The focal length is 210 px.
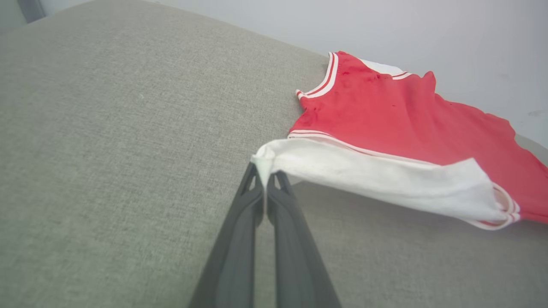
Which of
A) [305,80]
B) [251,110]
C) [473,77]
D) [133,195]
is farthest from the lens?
[473,77]

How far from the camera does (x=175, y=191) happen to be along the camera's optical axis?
144mm

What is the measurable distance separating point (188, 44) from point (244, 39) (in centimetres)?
9.1

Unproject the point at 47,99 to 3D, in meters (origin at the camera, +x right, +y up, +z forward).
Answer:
(-0.186, 0.038, 0.165)

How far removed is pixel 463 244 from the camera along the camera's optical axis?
0.592 feet

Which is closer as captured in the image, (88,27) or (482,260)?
(482,260)

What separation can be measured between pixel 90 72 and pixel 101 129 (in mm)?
80

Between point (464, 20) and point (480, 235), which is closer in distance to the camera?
point (480, 235)

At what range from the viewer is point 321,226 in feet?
0.512

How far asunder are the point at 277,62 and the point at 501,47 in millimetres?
602

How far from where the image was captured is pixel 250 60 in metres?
0.282

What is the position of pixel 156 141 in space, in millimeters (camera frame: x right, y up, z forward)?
(-91, 3, 164)

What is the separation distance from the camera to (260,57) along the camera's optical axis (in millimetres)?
296

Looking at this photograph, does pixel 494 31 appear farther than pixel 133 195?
Yes

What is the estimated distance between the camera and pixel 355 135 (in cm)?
22.2

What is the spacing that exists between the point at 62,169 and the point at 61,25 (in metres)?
0.230

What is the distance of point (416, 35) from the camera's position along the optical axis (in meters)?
0.496

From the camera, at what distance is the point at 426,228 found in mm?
180

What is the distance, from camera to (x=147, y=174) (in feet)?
0.479

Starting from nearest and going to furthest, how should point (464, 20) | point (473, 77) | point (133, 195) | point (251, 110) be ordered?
point (133, 195) < point (251, 110) < point (464, 20) < point (473, 77)

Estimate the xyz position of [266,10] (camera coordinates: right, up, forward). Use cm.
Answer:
(-1.5, 32.6, 50.2)

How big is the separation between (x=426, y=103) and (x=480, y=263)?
0.214m

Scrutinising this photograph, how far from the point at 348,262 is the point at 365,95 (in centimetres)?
21.4
